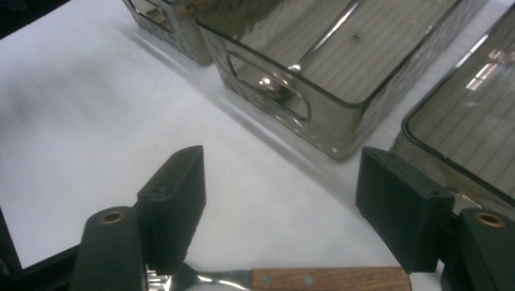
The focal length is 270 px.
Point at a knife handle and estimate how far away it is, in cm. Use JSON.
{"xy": [386, 278], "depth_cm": 16.1}
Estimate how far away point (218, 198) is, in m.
0.22
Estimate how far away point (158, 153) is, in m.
0.25
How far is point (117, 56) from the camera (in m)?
0.33
